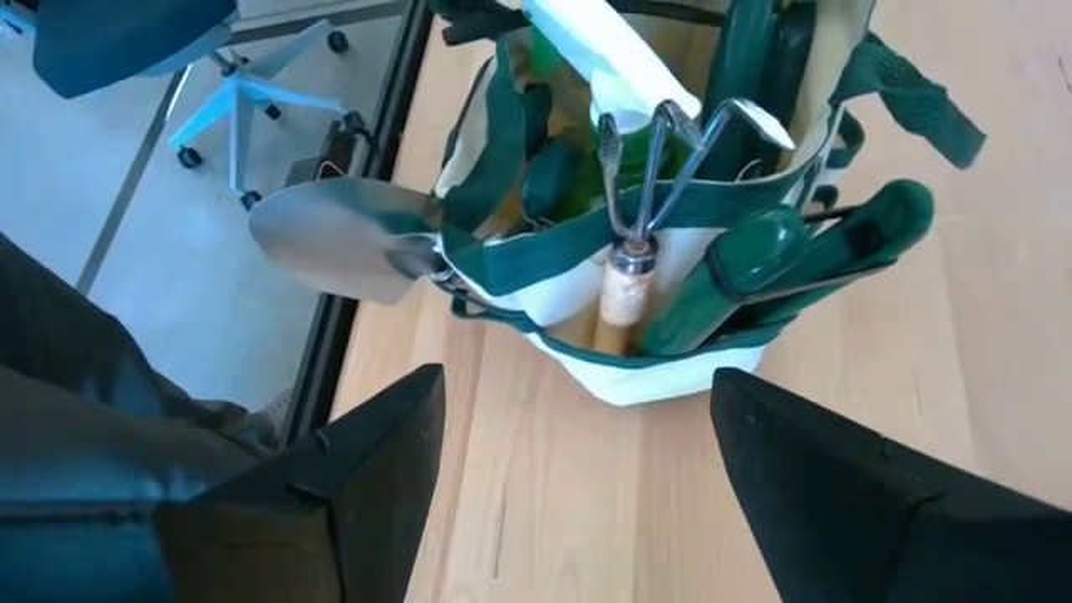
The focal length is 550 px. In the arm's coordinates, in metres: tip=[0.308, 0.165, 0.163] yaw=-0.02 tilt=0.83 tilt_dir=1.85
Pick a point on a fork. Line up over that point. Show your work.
Fork: at (632, 257)
Going straight down, the gripper lands at: (667, 480)
Error right in the image ≈ 0.006 m (as if seen from straight overhead; perspective puts the point's pixel left of the landing spot)
Error up in the image ≈ 0.053 m
Image right, in the arm's axes = (cos(yaw), sin(yaw)) = (cos(-0.02), sin(-0.02)) = (1.000, -0.020)
Image up, in the arm's axes = (-sin(yaw), cos(yaw)) = (0.020, 1.000)
Move = error right · image right + error up · image up = 0.006 · (1.000, -0.020) + 0.053 · (0.020, 1.000) = (0.007, 0.053) m
Goal = tip + move = (0.308, 0.165) + (0.007, 0.053) = (0.315, 0.218) m
Distance to move = √(0.007² + 0.053²) = 0.053 m
Lined up to begin with (within 0.02 m)? 0.053 ≥ 0.02, so no
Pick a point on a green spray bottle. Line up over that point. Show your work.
Green spray bottle: at (623, 71)
Going straight down, the gripper lands at: (667, 480)
Error right in the image ≈ 0.010 m (as if seen from straight overhead; perspective puts the point's pixel left of the landing spot)
Error up in the image ≈ 0.111 m
Image right, in the arm's axes = (cos(yaw), sin(yaw)) = (cos(-0.02), sin(-0.02)) = (1.000, -0.020)
Image up, in the arm's axes = (-sin(yaw), cos(yaw)) = (0.020, 1.000)
Move = error right · image right + error up · image up = 0.010 · (1.000, -0.020) + 0.111 · (0.020, 1.000) = (0.012, 0.111) m
Goal = tip + move = (0.308, 0.165) + (0.012, 0.111) = (0.320, 0.276) m
Distance to move = √(0.012² + 0.111²) = 0.112 m
Lined up to begin with (within 0.02 m)? 0.112 ≥ 0.02, so no
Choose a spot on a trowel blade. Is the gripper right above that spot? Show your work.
Trowel blade: at (335, 235)
Going straight down, the gripper lands at: (667, 480)
Error right in the image ≈ -0.090 m
Error up in the image ≈ 0.066 m
Image right, in the arm's axes = (cos(yaw), sin(yaw)) = (cos(-0.02), sin(-0.02)) = (1.000, -0.020)
Image up, in the arm's axes = (-sin(yaw), cos(yaw)) = (0.020, 1.000)
Move = error right · image right + error up · image up = -0.090 · (1.000, -0.020) + 0.066 · (0.020, 1.000) = (-0.089, 0.068) m
Goal = tip + move = (0.308, 0.165) + (-0.089, 0.068) = (0.219, 0.233) m
Distance to move = √((-0.089)² + 0.068²) = 0.112 m
Lined up (within 0.02 m)? 0.112 ≥ 0.02, so no
